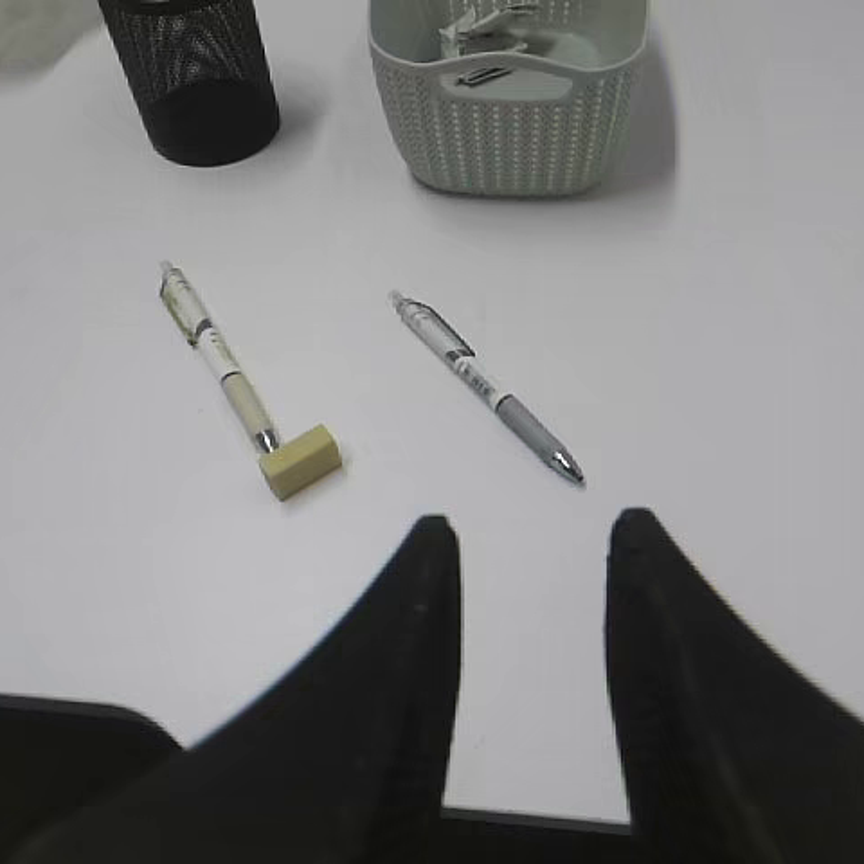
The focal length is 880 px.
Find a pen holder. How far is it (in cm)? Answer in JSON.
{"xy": [193, 62], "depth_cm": 47.0}
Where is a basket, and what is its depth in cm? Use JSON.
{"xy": [540, 130], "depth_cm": 45.6}
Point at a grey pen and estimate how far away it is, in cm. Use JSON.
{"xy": [422, 319], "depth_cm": 44.0}
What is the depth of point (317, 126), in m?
0.54
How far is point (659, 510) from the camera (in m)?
0.39
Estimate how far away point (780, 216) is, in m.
0.50
